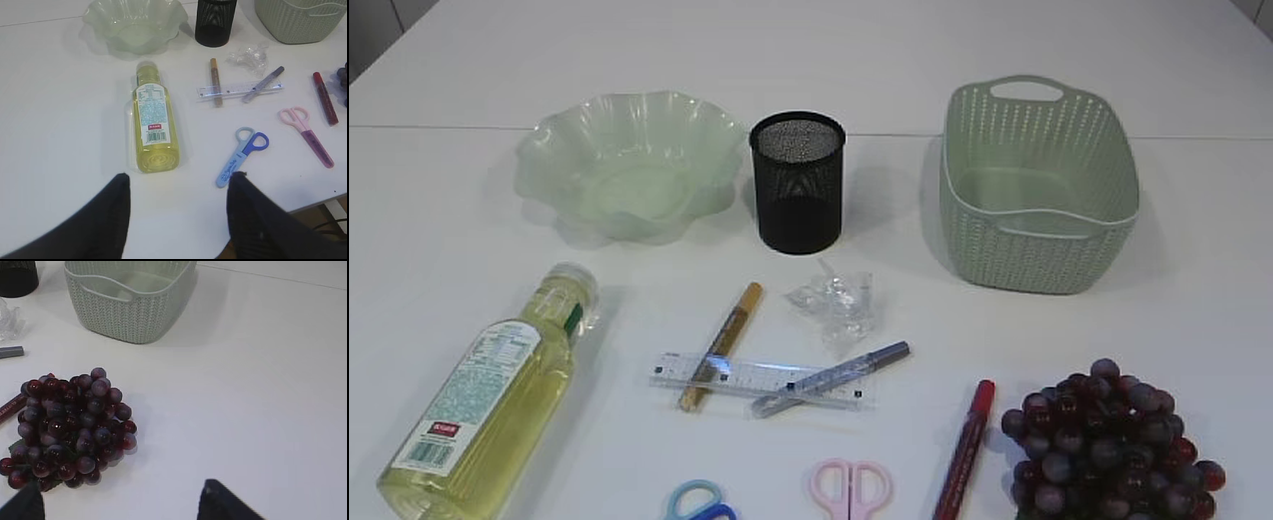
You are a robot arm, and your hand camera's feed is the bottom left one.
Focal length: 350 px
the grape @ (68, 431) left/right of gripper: Left.
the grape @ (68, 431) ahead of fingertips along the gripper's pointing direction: 0.208 m.
